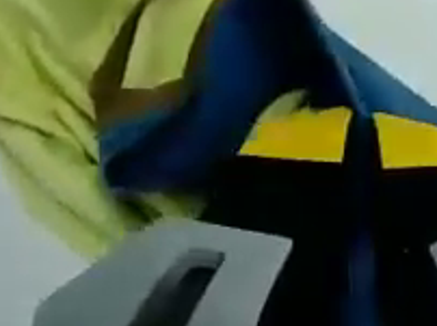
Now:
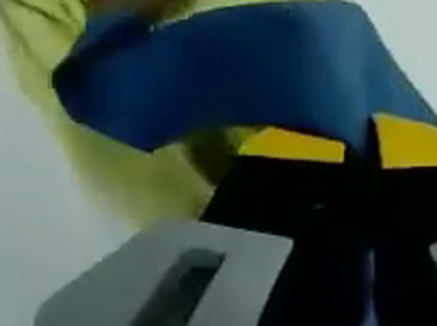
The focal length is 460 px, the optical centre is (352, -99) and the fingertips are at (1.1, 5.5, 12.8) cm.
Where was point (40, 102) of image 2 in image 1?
[50, 227]
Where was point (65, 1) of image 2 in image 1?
[56, 110]
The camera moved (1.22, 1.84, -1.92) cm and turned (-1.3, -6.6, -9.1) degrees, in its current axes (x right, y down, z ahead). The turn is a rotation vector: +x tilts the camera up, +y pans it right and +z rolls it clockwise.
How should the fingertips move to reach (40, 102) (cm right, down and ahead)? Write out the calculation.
Same point in image 1: (50, 227)
Lens distortion: too large to triangulate
Depth by eye ≈ 15.2 cm
Right of the camera ≈ -13.7 cm
Down from the camera ≈ 8.8 cm
Offset = (right, down, depth) - fingertips = (-13.7, 8.8, 15.2) - (1.1, 5.5, 12.8) = (-14.8, 3.3, 2.4) cm
If I closed now, would that point be between the fingertips? no
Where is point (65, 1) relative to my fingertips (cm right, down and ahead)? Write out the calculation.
Same point in image 1: (56, 110)
Lens distortion: too large to triangulate
Depth by eye ≈ 17.6 cm
Right of the camera ≈ -13.0 cm
Down from the camera ≈ 4.5 cm
Offset = (right, down, depth) - fingertips = (-13.0, 4.5, 17.6) - (1.1, 5.5, 12.8) = (-14.1, -1.0, 4.8) cm
If I closed now, would that point be between the fingertips? no
